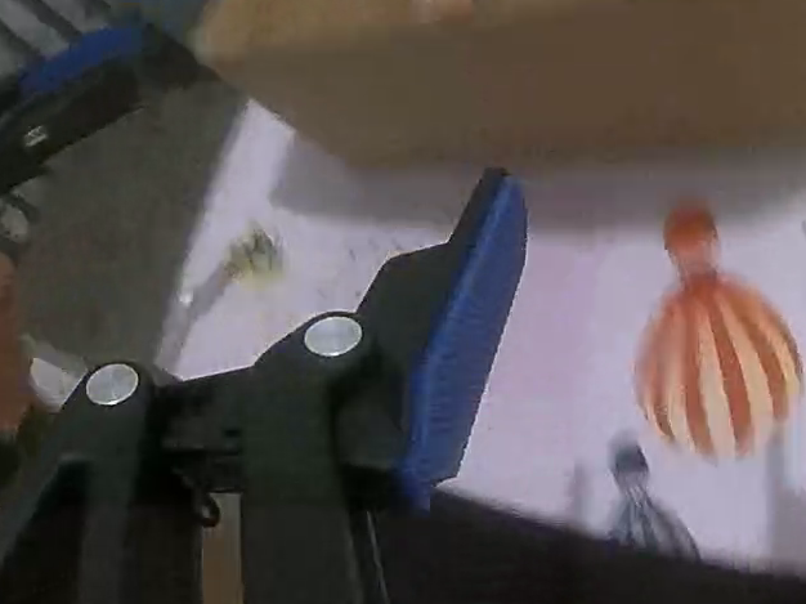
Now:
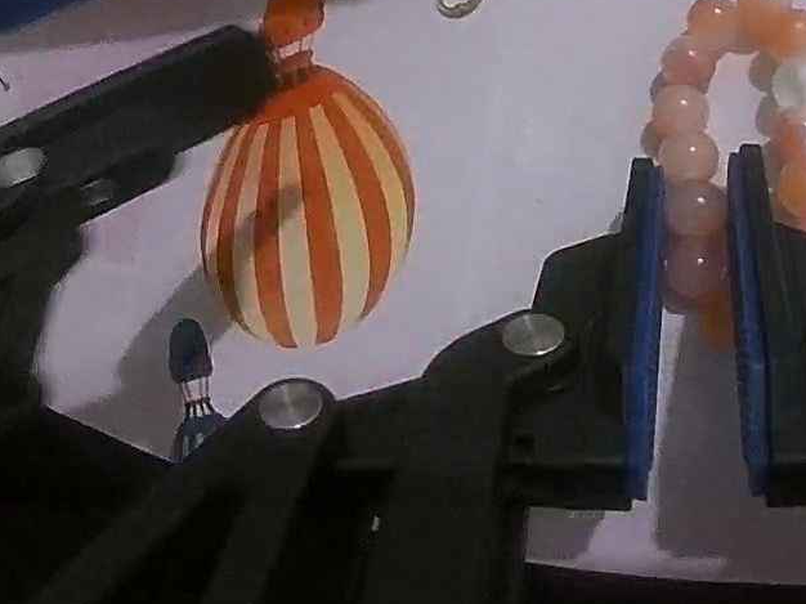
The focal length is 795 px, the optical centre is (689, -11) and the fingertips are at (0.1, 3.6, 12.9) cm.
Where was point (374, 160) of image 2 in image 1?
[771, 342]
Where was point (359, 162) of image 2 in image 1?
[761, 343]
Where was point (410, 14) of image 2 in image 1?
[784, 243]
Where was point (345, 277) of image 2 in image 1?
[754, 415]
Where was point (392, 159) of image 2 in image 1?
[784, 341]
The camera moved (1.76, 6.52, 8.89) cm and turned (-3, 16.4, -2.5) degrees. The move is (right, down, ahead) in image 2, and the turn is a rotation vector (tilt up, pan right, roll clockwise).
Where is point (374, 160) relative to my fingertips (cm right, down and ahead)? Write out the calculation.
Same point in image 1: (771, 342)
Lens distortion: too large to triangulate
Depth by eye: about 15.2 cm
Right of the camera: about -6.5 cm
Down from the camera: about 3.5 cm
From the fingertips = (right, down, depth) - fingertips = (-6.5, 3.5, 15.2) - (0.1, 3.6, 12.9) = (-6.6, -0.1, 2.3) cm
Between the fingers? no
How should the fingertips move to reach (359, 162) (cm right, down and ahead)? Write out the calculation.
Same point in image 1: (761, 343)
Lens distortion: too large to triangulate
Depth by eye: about 15.3 cm
Right of the camera: about -6.9 cm
Down from the camera: about 3.6 cm
From the fingertips = (right, down, depth) - fingertips = (-6.9, 3.6, 15.3) - (0.1, 3.6, 12.9) = (-7.0, 0.0, 2.4) cm
Between the fingers? no
